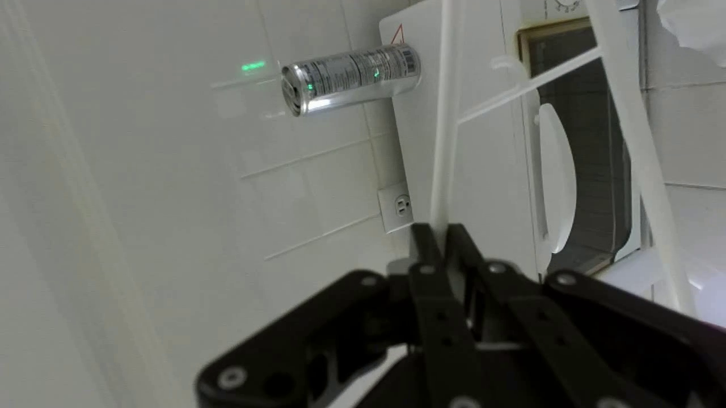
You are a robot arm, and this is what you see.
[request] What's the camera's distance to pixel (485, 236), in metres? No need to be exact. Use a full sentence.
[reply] Along the camera's viewing axis, pixel (485, 236) is 0.49 metres out.
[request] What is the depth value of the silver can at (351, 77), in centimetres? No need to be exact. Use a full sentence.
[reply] From the viewpoint of this photo, the silver can at (351, 77) is 45 centimetres away.
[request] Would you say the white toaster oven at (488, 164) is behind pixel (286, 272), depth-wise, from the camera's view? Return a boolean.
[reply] false
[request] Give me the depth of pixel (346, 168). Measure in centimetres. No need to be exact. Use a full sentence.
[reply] In camera coordinates, pixel (346, 168) has a depth of 59 centimetres.
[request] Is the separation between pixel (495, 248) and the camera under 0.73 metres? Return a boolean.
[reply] true
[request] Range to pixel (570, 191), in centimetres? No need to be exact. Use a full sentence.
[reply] Looking through the camera, pixel (570, 191) is about 38 centimetres away.
